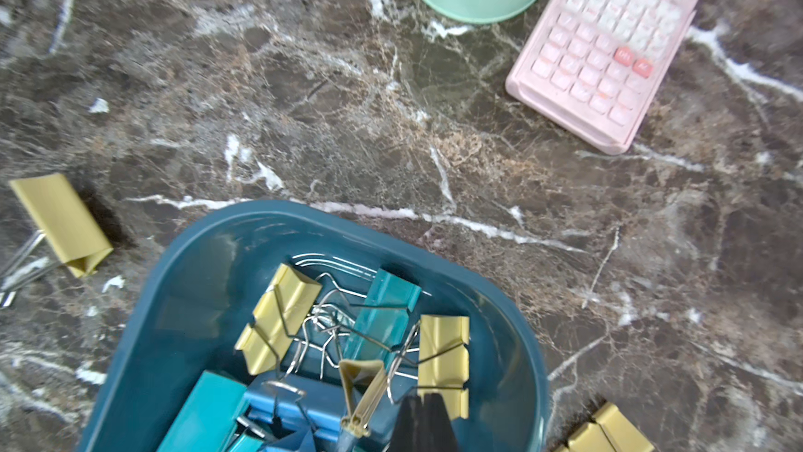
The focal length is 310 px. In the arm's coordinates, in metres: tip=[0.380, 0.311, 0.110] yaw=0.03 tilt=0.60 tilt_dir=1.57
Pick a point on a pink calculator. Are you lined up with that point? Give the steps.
Pink calculator: pixel (587, 74)
Going straight down, the gripper lands at: (415, 361)
Error right in the picture ~ 0.100 m
Error up in the picture ~ 0.151 m
Picture right, in the arm's axes = (cos(yaw), sin(yaw)) = (cos(0.03), sin(0.03)) = (1.000, 0.030)
Picture up, in the arm's axes = (-sin(yaw), cos(yaw)) = (-0.030, 1.000)
Move = error right * picture right + error up * picture up = 0.100 * (1.000, 0.030) + 0.151 * (-0.030, 1.000) = (0.095, 0.154) m
New position = tip + move = (0.380, 0.311) + (0.095, 0.154) = (0.475, 0.465) m
Length of the move = sqrt(0.095**2 + 0.154**2) = 0.181 m
Lined up (within 0.02 m)? 0.181 >= 0.02, so no
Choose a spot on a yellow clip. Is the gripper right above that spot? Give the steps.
Yellow clip: pixel (289, 297)
Going straight down, the gripper lands at: (415, 361)
Error right in the picture ~ -0.068 m
Error up in the picture ~ 0.030 m
Picture right, in the arm's axes = (cos(yaw), sin(yaw)) = (cos(0.03), sin(0.03)) = (1.000, 0.030)
Picture up, in the arm's axes = (-sin(yaw), cos(yaw)) = (-0.030, 1.000)
Move = error right * picture right + error up * picture up = -0.068 * (1.000, 0.030) + 0.030 * (-0.030, 1.000) = (-0.069, 0.028) m
New position = tip + move = (0.380, 0.311) + (-0.069, 0.028) = (0.311, 0.339) m
Length of the move = sqrt((-0.069)**2 + 0.028**2) = 0.074 m
Lined up (within 0.02 m)? 0.074 >= 0.02, so no
